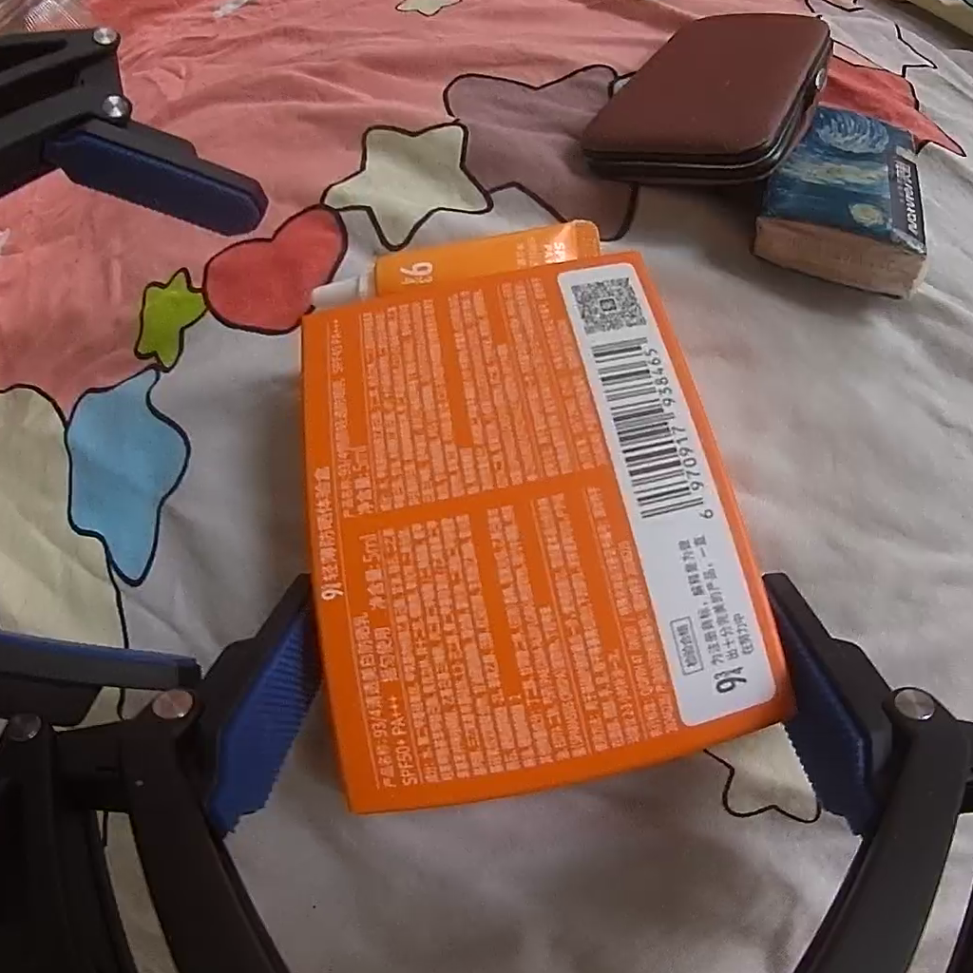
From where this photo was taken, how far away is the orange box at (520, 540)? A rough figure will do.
About 95 millimetres from the camera.
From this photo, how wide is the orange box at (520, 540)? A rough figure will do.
Looks like 74 millimetres.
